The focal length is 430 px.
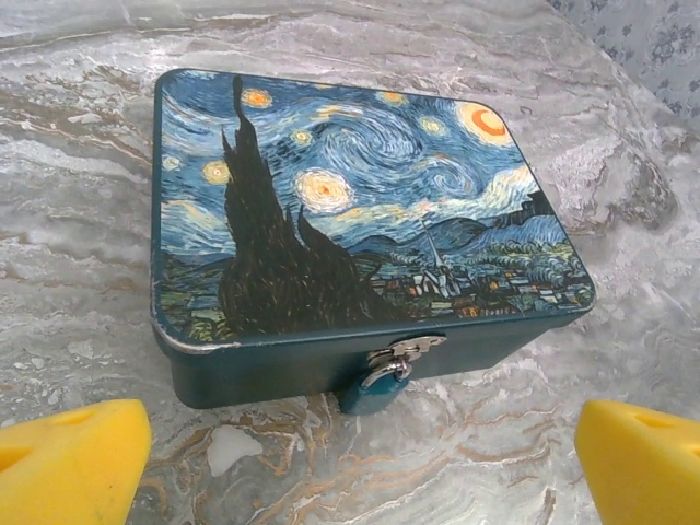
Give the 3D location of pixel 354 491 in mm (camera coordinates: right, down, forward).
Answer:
(0, 97, 182)

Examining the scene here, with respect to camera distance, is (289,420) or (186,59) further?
(186,59)

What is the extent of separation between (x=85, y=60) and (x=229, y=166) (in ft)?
0.632

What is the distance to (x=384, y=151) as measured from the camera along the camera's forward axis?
18.9 centimetres

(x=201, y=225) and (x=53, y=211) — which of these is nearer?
(x=201, y=225)

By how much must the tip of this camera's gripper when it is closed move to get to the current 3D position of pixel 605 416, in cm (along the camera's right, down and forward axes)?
(4.7, -0.5, -1.0)

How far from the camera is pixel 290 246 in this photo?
0.486 feet

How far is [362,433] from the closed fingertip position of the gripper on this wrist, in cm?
11.2

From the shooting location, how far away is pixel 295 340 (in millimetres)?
130

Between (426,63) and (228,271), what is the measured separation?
333 mm

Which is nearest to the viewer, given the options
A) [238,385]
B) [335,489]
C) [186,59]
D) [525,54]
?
[238,385]

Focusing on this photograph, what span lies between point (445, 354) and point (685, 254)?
0.935 ft

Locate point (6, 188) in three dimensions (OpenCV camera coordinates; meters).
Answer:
(-0.173, -0.037, 0.210)

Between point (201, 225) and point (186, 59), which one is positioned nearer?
point (201, 225)

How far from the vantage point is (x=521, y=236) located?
7.33 inches

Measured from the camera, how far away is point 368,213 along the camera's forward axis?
167 millimetres

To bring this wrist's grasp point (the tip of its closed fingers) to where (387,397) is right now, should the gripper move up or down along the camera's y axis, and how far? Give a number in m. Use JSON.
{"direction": "down", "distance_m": 0.023}

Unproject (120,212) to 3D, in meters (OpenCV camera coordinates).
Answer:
(-0.121, -0.026, 0.221)

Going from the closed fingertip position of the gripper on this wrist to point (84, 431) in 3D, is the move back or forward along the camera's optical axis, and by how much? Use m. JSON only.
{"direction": "back", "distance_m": 0.018}

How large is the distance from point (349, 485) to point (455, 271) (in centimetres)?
10.2

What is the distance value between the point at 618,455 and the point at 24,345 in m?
0.209

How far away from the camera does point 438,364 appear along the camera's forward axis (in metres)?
0.201

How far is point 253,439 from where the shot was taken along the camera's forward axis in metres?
0.182

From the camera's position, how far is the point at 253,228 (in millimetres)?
148

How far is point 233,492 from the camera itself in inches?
6.65

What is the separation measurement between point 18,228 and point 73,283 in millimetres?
41

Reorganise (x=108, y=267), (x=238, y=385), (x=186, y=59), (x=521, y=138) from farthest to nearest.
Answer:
1. (x=521, y=138)
2. (x=186, y=59)
3. (x=108, y=267)
4. (x=238, y=385)
